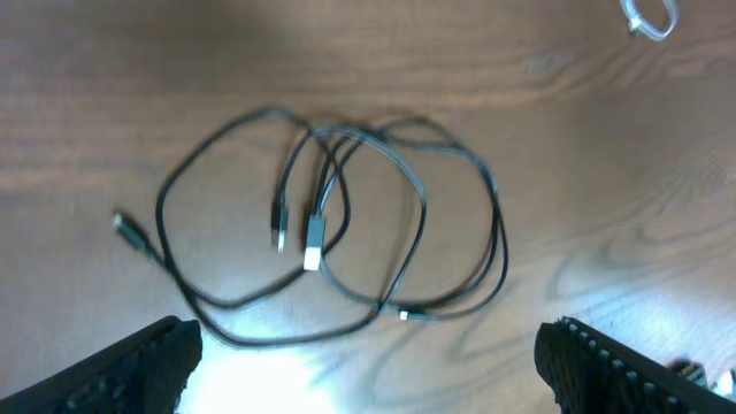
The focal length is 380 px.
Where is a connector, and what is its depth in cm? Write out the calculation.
Pixel: (315, 225)
Endpoints: (311, 269), (317, 215)
Size in the image = sqrt((317 - 311)^2 + (269 - 215)^2) = 54 px
Actual size: about 4.4 cm
Distance = focal length * actual size / size in the image = 380 * 4.4 / 54 = 31.0 cm
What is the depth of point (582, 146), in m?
0.446
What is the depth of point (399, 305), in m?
0.341
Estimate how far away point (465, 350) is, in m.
0.370
